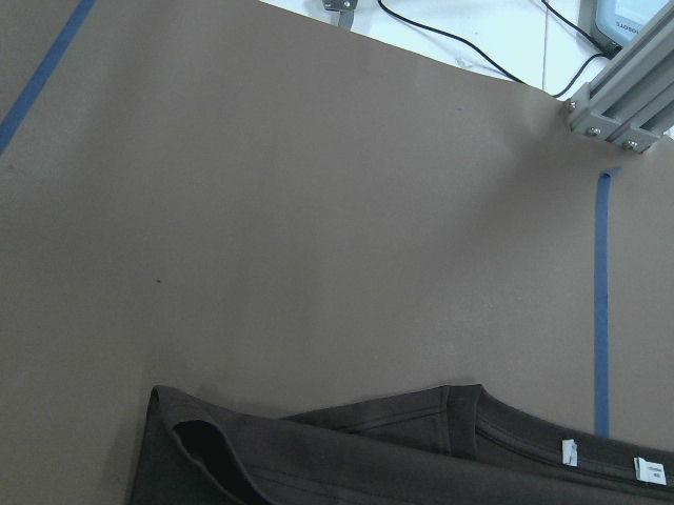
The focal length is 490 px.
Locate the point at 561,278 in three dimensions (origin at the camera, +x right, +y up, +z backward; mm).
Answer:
(155, -16, -338)

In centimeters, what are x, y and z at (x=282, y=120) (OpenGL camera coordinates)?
(-3.8, 9.4, -34.0)

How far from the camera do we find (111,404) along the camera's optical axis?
25.3 centimetres

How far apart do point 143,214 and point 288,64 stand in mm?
155

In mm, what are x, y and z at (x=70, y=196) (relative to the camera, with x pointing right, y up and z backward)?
(-158, 35, -289)

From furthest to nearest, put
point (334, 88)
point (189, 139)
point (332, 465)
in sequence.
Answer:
point (334, 88) > point (189, 139) > point (332, 465)

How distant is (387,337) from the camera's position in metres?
0.296

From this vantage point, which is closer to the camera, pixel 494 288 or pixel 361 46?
pixel 494 288

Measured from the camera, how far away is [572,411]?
11.91 inches

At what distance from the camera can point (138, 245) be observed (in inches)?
11.29

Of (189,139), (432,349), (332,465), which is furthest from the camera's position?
(189,139)

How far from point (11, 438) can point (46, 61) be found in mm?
234

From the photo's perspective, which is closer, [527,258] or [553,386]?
[553,386]

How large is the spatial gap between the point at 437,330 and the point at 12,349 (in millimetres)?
236

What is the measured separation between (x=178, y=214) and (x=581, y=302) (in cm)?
27.2

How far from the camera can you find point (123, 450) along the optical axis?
24.6 cm

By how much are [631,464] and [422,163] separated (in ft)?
0.761

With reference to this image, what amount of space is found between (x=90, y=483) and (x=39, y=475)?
0.94 inches

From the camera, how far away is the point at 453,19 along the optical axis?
22.33 inches

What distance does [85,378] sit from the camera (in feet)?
0.836

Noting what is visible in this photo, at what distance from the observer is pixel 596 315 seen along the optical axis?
0.333m

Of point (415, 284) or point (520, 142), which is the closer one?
point (415, 284)

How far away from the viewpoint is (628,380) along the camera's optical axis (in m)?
0.319
